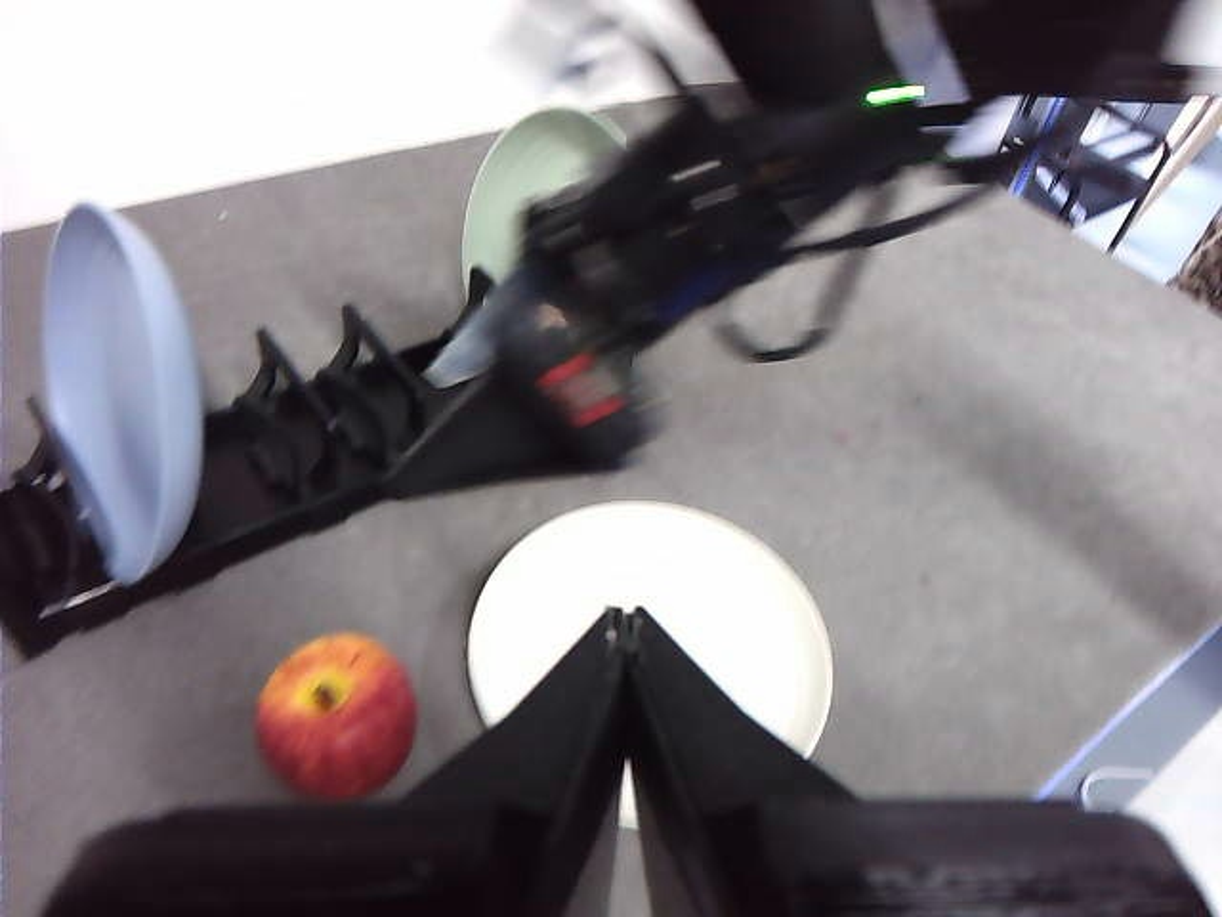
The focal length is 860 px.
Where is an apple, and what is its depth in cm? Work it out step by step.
Pixel: (340, 715)
Endpoints: (282, 663), (394, 775)
Size in pixels = √((394 − 282)² + (775 − 663)²) = 158 px
True size ≈ 7.5 cm
Distance = focal length × true size / size in pixels = 860 × 7.5 / 158 = 40.8 cm
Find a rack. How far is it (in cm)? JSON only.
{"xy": [287, 459], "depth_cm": 54.5}
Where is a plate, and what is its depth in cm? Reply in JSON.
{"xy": [736, 614], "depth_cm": 52.9}
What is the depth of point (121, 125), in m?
0.710
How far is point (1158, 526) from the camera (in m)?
0.632
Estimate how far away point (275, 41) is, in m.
0.740
